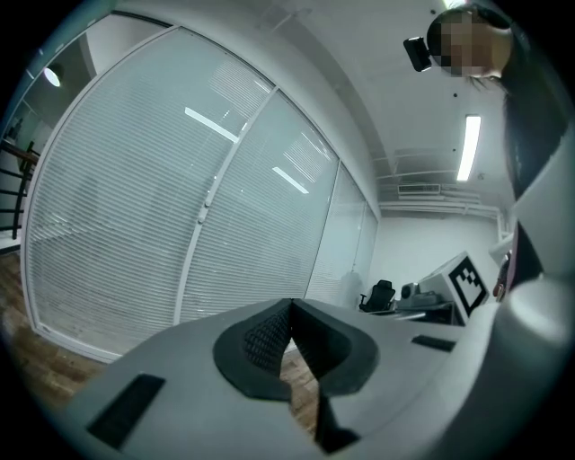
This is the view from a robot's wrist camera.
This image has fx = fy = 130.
How far does point (272,136) sit from point (332,147), in feet? Just the number. Answer: 3.1
the depth at point (324,225), in feet? Just the number. Answer: 5.0
How much distance separates the camera from point (322,130), in feet? Just the number. Answer: 4.5
How far is point (332,147) from me, looking through this camera, in feet? Just the number. Answer: 5.1
